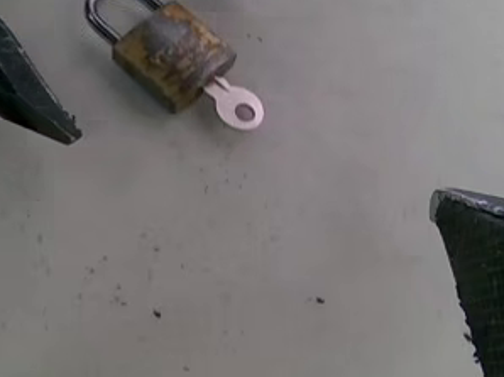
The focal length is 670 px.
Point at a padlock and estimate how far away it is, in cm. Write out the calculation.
Location: (171, 51)
Edges: (147, 89), (204, 24)
Apparent span = sqrt((204 - 147)^2 + (89 - 24)^2) = 86 px
Real span ≈ 2.4 cm
Distance from the camera = focal length * real span / apparent span = 670 * 2.4 / 86 = 18.7 cm
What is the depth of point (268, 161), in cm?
17.7
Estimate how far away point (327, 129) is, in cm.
18.2
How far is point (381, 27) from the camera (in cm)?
19.7
